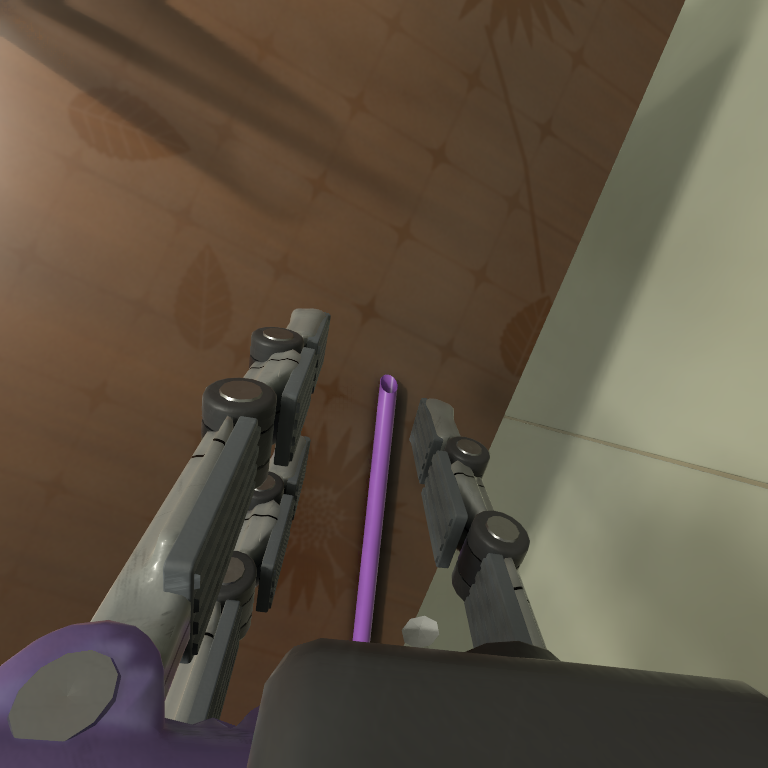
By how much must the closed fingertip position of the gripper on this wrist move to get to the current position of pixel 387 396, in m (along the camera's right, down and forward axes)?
(0.009, -0.012, 0.102)

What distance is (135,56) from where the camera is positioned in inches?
8.81

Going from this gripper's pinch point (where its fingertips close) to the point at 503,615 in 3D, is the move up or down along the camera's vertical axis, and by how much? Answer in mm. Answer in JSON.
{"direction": "down", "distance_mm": 29}

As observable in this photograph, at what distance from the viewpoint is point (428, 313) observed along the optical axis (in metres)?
0.269

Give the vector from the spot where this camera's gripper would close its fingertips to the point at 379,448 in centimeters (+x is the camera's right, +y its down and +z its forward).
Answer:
(0.4, 2.0, 10.3)

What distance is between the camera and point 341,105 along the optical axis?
0.249m

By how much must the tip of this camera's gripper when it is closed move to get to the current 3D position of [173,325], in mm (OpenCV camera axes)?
(-111, -52, 83)

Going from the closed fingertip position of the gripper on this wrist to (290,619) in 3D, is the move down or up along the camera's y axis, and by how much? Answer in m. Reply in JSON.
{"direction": "down", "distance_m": 0.125}

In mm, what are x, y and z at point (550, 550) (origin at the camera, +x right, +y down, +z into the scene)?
(167, 167, 424)

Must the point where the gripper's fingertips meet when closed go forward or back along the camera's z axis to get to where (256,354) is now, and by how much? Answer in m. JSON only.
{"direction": "back", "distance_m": 0.036}

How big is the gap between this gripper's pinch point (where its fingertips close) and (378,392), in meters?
0.113

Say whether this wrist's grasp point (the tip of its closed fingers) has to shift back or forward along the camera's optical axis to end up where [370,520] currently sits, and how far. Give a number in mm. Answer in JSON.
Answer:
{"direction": "forward", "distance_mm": 105}

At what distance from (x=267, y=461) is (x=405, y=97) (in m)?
0.254

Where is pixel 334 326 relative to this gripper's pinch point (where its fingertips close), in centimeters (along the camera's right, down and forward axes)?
(-2.3, -5.4, 10.3)

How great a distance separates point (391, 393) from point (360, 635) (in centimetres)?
15.0

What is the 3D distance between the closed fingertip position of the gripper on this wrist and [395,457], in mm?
121

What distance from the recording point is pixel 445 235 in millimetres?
268

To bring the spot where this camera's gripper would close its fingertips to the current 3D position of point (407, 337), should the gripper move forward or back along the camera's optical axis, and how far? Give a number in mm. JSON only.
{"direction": "forward", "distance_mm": 114}

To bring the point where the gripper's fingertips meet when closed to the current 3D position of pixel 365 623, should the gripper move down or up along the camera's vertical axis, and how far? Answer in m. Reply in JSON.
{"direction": "down", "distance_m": 0.128}
